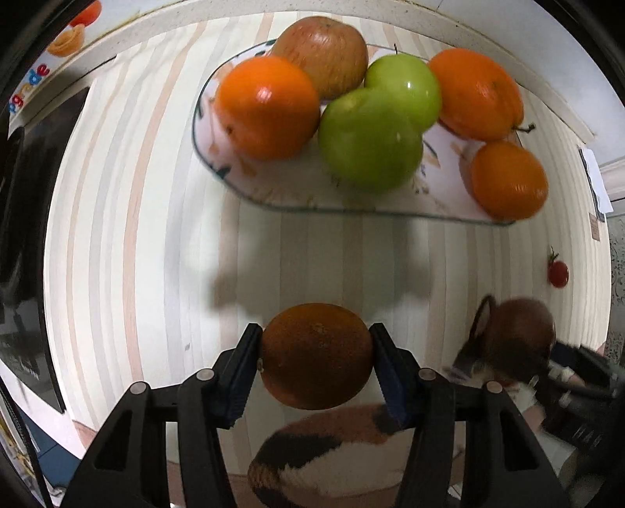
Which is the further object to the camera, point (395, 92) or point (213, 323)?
point (213, 323)

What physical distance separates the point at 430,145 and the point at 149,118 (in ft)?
0.783

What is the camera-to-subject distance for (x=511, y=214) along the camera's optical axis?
0.121m

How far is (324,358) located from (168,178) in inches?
6.25

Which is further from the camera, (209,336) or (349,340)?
(209,336)

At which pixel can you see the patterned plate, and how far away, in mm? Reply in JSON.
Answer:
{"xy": [297, 195], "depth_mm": 128}

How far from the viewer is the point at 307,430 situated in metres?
0.144

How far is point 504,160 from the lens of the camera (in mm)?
109

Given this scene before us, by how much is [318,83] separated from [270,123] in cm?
5.1

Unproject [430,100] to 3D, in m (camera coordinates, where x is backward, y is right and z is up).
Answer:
(-0.109, 0.072, 0.102)

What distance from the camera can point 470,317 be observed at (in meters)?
0.159

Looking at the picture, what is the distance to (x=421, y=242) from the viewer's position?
15.8 cm

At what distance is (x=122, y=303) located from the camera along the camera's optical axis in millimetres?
136

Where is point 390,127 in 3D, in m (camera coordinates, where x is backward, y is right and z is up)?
(-0.094, 0.035, 0.064)

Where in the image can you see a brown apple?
(322,53)

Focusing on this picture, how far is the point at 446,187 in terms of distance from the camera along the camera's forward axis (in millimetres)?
153

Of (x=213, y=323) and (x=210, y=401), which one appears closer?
(x=210, y=401)

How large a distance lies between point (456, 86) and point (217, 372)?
210 millimetres

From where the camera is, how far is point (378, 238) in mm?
155
